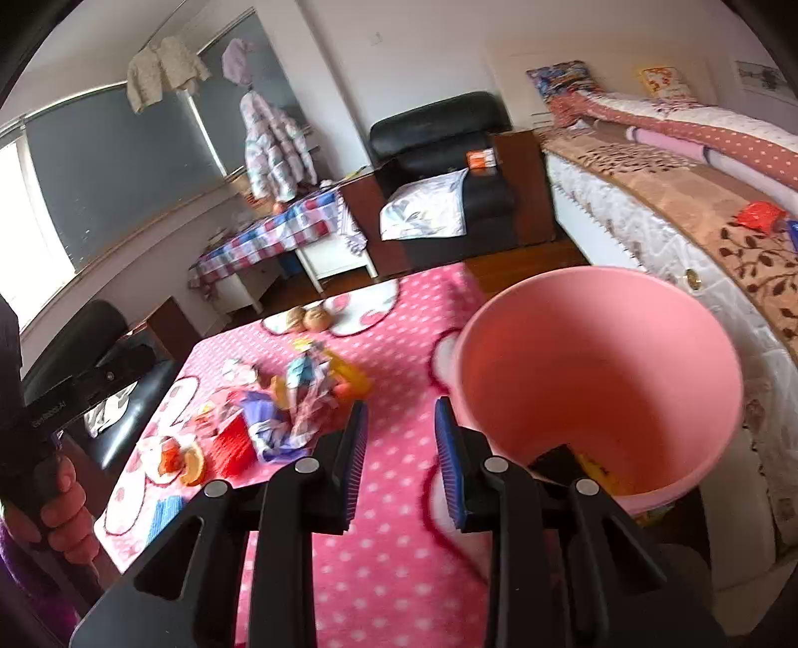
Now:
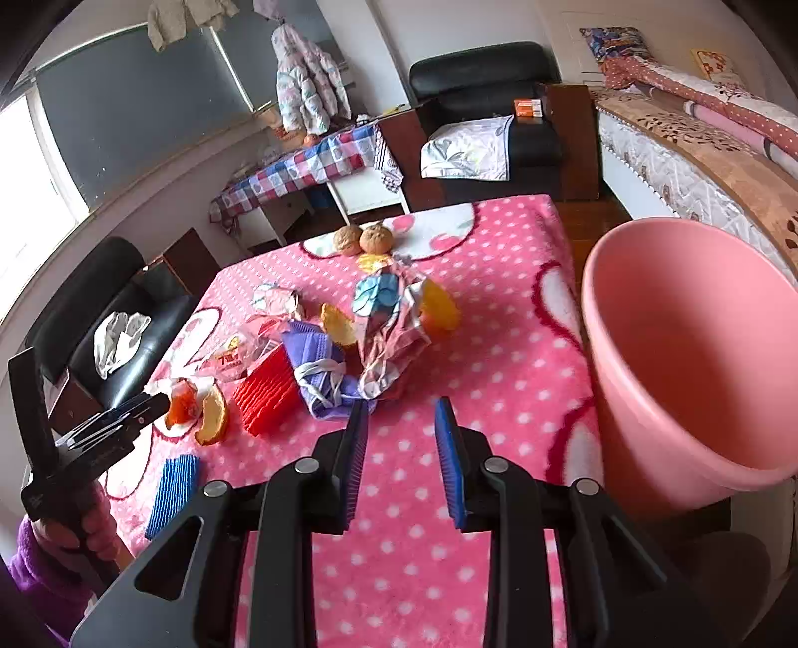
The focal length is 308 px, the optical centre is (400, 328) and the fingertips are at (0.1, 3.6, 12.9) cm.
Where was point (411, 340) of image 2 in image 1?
[320, 405]
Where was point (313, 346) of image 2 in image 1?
[262, 410]
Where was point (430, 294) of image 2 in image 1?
[341, 368]
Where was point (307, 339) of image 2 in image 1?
[257, 405]
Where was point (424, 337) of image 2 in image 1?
[330, 403]
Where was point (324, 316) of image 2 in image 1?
[274, 386]
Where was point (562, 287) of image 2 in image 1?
[454, 351]
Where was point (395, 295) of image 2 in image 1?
[313, 372]
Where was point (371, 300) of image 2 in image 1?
[299, 375]
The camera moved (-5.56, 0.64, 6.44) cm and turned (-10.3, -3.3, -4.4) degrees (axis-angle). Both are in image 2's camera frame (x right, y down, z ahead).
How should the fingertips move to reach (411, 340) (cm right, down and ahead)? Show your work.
Match in image 1: (320, 405)
Lens distortion: small
Without the rotation = (320, 405) rotated by (10.3, 3.3, 4.4) degrees = (337, 342)
Disparity in x = 337 - 411 = -74 px
Pixels from centre = 337 - 400 = -63 px
Depth = (focal length * move right - pixels from centre * move ahead) / disparity = (308 * (-5.56) - (-63) * 6.44) / (-74) = (-1712.48 - (-405.72)) / (-74) = -1306.76 / (-74) = 17.7 cm
Right of the camera = (x - centre x) * depth / focal length = (411 - 400) * 17.7 / 308 = 0.6 cm
Down from the camera = (y - centre y) * depth / focal length = (340 - 328) * 17.7 / 308 = 0.7 cm
From the fingertips = (right, down, depth) - fingertips = (0.6, 0.7, 17.7) - (0.1, 3.6, 12.9) = (0.5, -2.9, 4.8) cm
Between the fingers? no
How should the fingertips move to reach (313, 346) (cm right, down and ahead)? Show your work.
Match in image 1: (262, 410)
Lens distortion: too large to triangulate
Depth ~ 20.7 cm
Right of the camera ~ -6.0 cm
Down from the camera ~ 1.2 cm
From the fingertips = (right, down, depth) - fingertips = (-6.0, 1.2, 20.7) - (0.1, 3.6, 12.9) = (-6.1, -2.4, 7.8) cm
Between the fingers? no
